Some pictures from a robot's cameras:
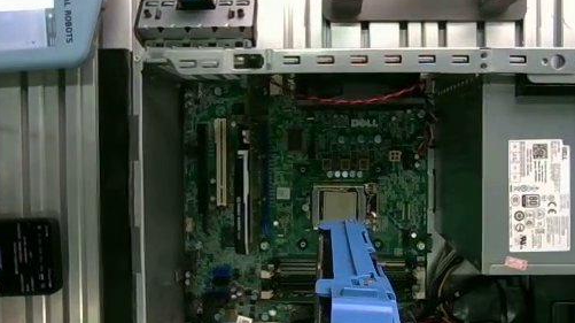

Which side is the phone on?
left
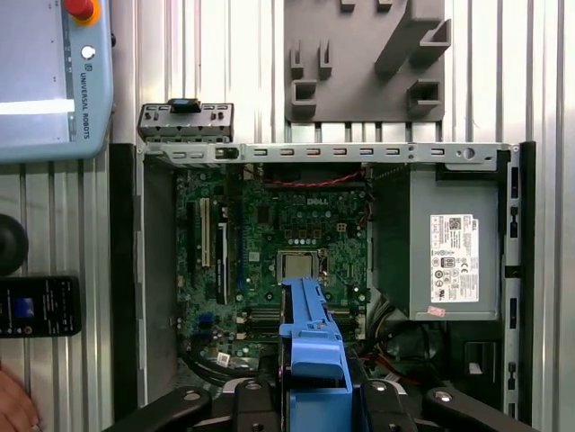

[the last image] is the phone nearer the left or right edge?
left
